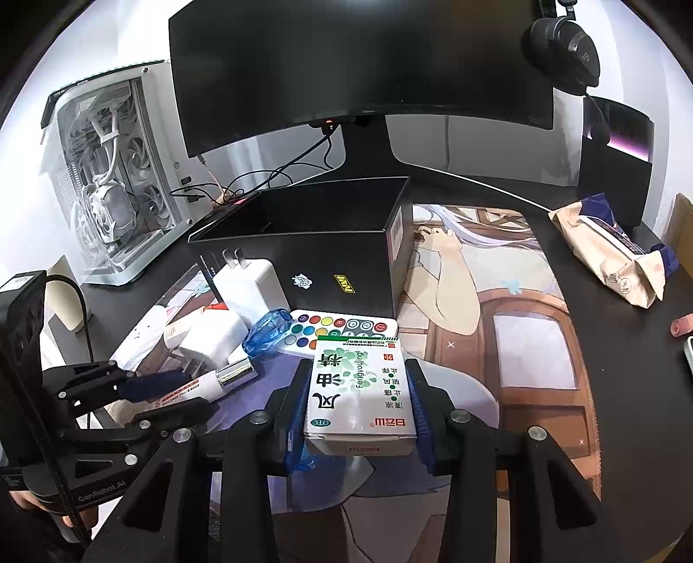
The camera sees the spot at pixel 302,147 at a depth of 536 mm.
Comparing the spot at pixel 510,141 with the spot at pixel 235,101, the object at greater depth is the spot at pixel 510,141.
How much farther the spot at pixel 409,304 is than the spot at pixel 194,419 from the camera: 65 mm.
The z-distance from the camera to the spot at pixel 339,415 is 89 mm.
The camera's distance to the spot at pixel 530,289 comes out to 191 mm.
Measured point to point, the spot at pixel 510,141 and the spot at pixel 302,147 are 458 mm apart.
